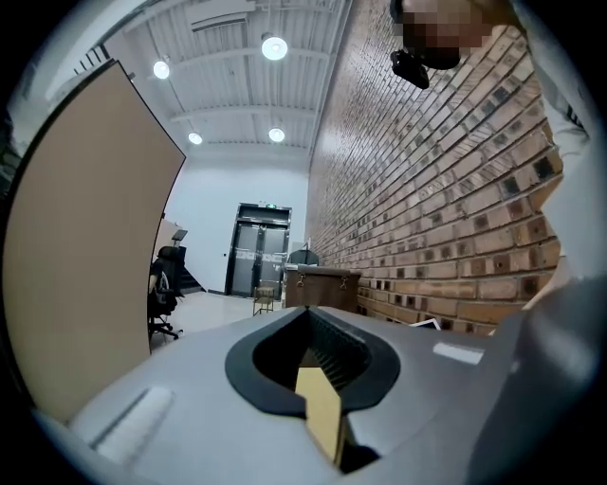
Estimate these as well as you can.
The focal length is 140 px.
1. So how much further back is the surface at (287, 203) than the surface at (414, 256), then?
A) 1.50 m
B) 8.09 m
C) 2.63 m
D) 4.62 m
D)
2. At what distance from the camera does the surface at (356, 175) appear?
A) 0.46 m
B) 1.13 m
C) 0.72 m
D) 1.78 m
B)
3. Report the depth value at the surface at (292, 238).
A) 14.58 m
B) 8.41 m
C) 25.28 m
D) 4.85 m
D)
